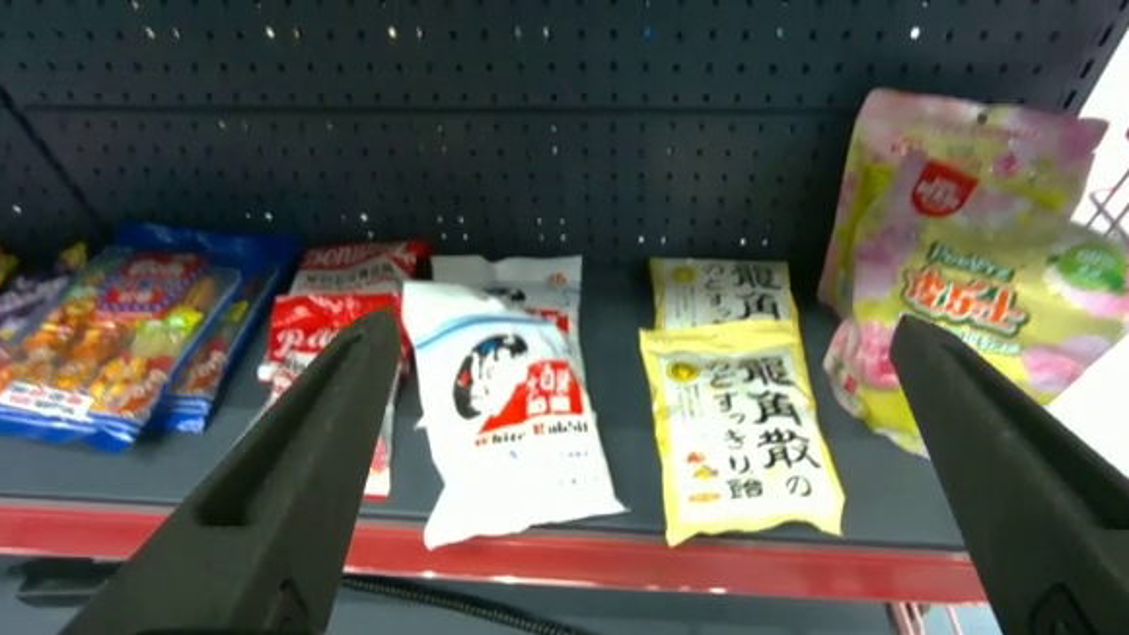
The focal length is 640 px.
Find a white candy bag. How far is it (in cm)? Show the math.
Position in the image: (507, 402)
Edge pixels: (502, 301), (524, 528)
Size in the image = √((524 - 502)² + (528 - 301)²) = 228 px
Real size ≈ 14.5 cm
Distance = focal length × real size / size in the image = 640 × 14.5 / 228 = 40.7 cm
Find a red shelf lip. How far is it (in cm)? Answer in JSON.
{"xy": [744, 567], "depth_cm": 37.4}
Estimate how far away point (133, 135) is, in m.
0.467
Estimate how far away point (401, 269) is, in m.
0.505
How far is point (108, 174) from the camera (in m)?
0.493
